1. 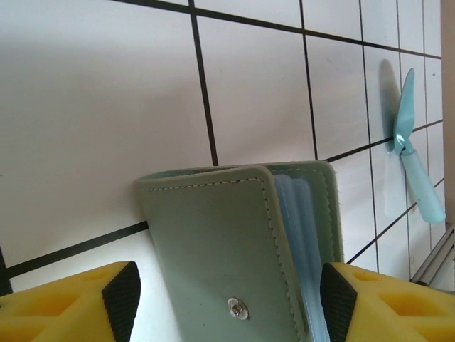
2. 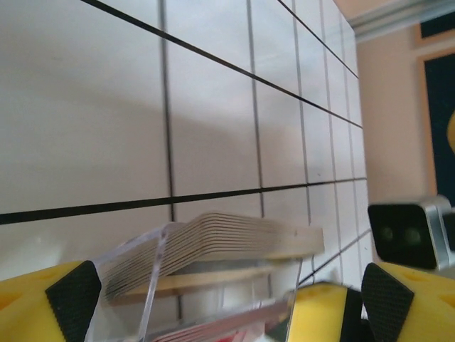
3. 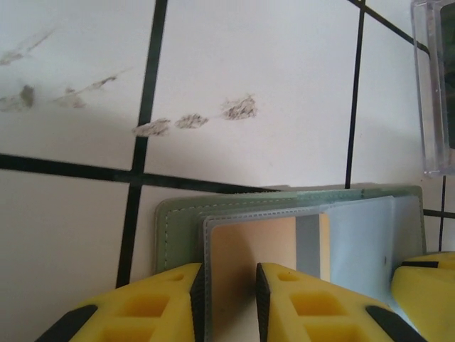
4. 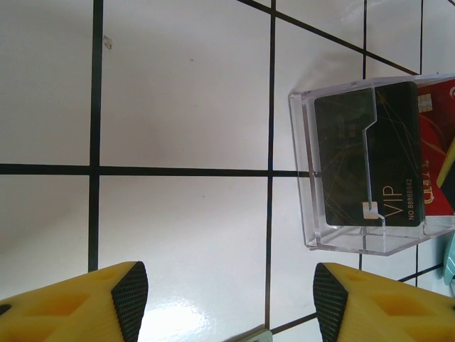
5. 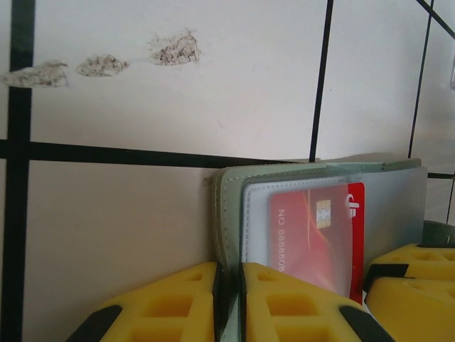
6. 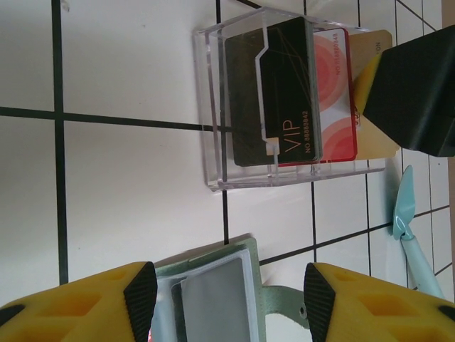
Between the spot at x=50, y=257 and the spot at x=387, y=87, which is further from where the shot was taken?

The spot at x=387, y=87

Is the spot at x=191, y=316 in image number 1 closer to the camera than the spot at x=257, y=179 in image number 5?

No

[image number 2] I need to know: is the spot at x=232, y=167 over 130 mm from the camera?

Yes

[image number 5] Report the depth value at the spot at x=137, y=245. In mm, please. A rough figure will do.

77 mm

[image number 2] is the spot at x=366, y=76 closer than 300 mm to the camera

No

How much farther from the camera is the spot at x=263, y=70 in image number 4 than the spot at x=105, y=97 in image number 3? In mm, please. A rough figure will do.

89 mm

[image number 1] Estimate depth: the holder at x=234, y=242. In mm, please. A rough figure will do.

94 mm

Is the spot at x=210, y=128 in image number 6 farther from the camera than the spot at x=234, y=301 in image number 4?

Yes

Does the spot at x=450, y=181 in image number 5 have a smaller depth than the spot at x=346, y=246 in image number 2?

Yes

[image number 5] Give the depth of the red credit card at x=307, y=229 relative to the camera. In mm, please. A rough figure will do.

106 mm

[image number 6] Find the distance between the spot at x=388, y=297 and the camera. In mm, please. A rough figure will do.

69 mm

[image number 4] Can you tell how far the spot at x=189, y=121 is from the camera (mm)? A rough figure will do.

144 mm

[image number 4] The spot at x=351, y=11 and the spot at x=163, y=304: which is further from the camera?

The spot at x=351, y=11

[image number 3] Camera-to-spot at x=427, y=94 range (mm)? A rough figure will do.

175 mm

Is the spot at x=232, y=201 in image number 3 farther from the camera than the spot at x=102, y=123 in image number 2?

No

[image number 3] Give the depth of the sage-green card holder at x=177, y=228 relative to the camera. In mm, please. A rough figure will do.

91 mm

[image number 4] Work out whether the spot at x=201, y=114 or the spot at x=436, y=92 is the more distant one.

The spot at x=436, y=92

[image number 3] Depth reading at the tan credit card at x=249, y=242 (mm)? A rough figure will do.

101 mm

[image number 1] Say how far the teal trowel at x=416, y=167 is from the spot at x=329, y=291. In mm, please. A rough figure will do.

317 mm

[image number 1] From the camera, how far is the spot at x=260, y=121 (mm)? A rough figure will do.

178 mm

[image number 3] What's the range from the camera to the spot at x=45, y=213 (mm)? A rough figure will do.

74 mm

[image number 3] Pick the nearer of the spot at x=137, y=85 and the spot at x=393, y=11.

The spot at x=137, y=85

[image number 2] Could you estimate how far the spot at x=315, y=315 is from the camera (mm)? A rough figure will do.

176 mm

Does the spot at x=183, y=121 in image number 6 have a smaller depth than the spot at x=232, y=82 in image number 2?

Yes

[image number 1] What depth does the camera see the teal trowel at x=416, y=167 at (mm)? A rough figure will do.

333 mm

